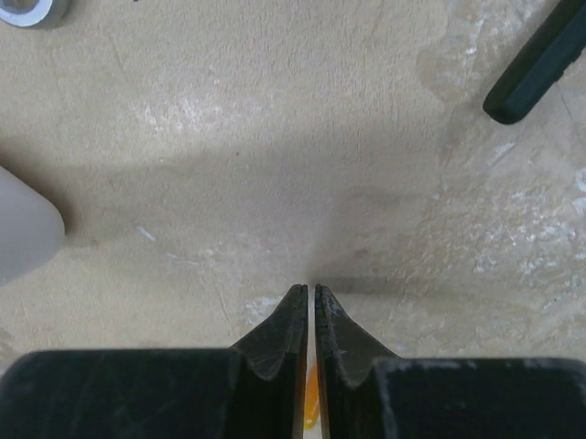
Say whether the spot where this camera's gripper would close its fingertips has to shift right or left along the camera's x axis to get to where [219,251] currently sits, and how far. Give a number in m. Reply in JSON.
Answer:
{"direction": "left", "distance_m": 0.036}

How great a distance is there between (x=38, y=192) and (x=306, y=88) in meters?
0.124

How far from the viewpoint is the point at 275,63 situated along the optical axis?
5.09 inches

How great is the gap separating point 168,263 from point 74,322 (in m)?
0.068

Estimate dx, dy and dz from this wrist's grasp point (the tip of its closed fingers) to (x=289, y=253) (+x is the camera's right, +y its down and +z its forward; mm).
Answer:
(-8, -15, 7)

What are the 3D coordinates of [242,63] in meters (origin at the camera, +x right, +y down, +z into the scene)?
(-0.016, -0.051, 0.132)

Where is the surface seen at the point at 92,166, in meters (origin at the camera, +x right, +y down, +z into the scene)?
(-0.079, -0.021, 0.162)

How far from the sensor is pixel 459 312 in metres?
0.146

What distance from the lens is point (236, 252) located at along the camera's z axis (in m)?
0.160

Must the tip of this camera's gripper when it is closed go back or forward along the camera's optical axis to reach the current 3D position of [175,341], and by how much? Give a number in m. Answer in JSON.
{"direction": "forward", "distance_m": 0.039}

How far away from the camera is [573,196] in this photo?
12.1 cm

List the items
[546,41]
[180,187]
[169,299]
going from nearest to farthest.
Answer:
1. [546,41]
2. [180,187]
3. [169,299]

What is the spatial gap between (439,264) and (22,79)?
0.558 feet

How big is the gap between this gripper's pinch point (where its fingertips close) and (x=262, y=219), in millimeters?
34

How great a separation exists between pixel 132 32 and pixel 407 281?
0.130 meters

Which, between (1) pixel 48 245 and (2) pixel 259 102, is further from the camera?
(1) pixel 48 245

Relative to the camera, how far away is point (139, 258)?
6.82 inches

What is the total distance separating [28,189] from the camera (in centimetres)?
16.0

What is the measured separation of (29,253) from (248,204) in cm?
8.3

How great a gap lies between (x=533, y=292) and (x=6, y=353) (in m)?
0.259

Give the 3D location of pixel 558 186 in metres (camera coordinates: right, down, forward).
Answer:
(0.084, -0.011, 0.121)

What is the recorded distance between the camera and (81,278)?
0.186 meters

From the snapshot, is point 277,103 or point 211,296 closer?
point 277,103

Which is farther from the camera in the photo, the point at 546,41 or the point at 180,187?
the point at 180,187

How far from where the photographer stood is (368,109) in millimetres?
127

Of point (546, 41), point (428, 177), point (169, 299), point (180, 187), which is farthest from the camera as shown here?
point (169, 299)

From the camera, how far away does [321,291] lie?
0.131 meters
